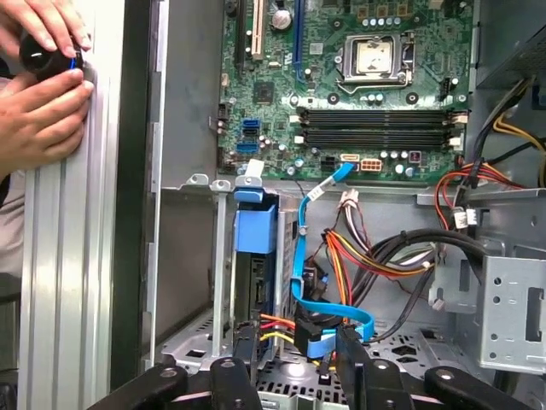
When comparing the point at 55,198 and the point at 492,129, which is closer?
the point at 492,129

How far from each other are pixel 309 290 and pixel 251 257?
0.132 metres

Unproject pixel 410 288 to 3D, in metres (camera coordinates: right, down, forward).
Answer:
(0.141, 0.081, 0.343)

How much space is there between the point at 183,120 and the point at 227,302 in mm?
166

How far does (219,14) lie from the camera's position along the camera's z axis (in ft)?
1.188

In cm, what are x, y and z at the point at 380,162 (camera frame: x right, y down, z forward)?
(10.4, -4.5, 32.5)

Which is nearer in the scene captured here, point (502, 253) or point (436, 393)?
point (436, 393)

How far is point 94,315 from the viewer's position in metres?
0.422

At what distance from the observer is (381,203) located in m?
0.343

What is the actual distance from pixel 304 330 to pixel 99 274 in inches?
13.70

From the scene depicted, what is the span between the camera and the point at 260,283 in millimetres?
218

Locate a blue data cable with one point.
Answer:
[299,256]

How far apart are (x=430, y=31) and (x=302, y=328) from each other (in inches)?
12.33

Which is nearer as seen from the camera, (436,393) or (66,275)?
(436,393)

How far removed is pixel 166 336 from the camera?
0.267 m

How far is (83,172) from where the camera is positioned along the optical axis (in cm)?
42.3

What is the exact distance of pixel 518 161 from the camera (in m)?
0.319

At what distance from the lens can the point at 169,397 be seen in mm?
93

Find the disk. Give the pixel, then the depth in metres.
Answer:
(254, 233), 0.214 metres
